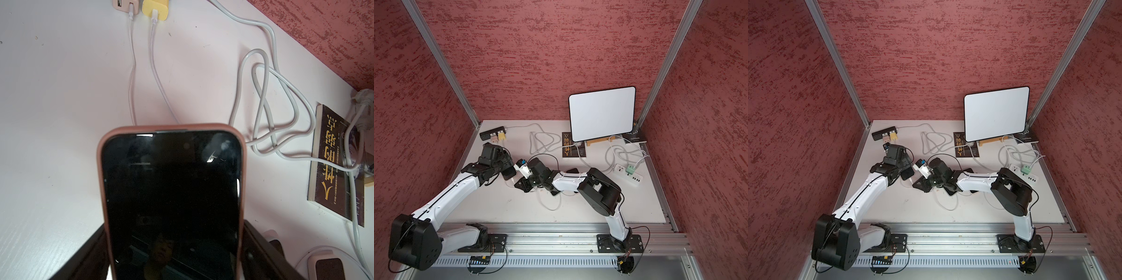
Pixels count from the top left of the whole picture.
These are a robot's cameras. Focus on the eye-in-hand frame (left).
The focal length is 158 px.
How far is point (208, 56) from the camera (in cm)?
29.9
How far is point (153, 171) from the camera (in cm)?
7.8
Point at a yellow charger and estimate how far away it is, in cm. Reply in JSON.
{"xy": [154, 9], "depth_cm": 26.1}
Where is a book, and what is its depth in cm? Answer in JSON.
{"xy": [328, 181], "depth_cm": 31.5}
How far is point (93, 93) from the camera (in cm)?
22.3
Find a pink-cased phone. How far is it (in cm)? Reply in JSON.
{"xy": [171, 193], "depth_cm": 8.0}
